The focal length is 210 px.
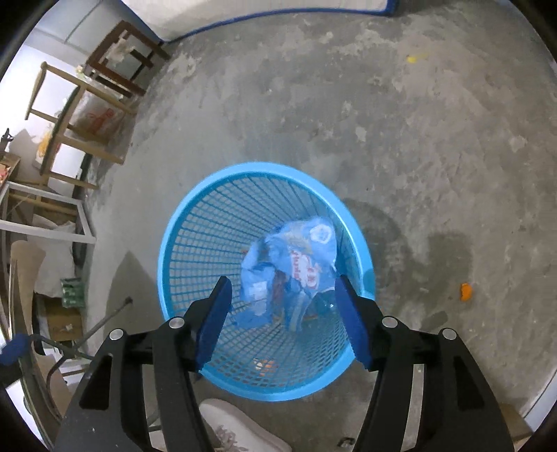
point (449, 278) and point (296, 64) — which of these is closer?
point (449, 278)

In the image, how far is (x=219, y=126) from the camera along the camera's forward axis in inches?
20.27

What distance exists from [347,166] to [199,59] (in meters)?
0.771

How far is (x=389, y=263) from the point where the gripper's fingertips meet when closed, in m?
0.279

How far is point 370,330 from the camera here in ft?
0.250

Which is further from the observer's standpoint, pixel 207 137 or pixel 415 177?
pixel 207 137

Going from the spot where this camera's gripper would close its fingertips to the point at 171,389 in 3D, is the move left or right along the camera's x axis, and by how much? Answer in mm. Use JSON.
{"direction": "left", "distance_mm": 34}

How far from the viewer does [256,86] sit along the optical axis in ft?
1.611

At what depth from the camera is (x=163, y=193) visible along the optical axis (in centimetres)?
56.2

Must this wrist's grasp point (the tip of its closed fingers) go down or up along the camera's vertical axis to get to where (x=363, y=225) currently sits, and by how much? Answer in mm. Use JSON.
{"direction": "up", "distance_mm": 43}

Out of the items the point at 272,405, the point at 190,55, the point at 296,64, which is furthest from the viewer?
the point at 190,55

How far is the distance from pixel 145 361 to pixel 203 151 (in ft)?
1.814

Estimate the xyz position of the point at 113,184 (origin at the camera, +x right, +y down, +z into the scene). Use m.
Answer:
(-0.751, -0.196, 0.722)

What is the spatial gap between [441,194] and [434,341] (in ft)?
1.177

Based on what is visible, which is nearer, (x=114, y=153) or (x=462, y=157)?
(x=462, y=157)

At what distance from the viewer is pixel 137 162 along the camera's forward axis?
656 millimetres

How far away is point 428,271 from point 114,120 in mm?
1482

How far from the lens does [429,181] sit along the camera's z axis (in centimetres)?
32.8

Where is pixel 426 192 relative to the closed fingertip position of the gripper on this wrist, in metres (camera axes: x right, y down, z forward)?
(0.261, -0.103, 0.198)

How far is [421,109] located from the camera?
1.108 feet

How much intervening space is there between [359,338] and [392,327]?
0.015 meters

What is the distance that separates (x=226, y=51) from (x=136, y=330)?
41.14 inches

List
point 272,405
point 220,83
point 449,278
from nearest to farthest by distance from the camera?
point 449,278 → point 272,405 → point 220,83

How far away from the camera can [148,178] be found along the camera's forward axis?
607 mm

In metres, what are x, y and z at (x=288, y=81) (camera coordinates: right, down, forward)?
(0.013, -0.377, 0.458)

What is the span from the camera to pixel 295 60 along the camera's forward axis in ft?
1.512

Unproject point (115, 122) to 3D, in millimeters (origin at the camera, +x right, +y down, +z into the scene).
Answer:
(-951, -604, 832)
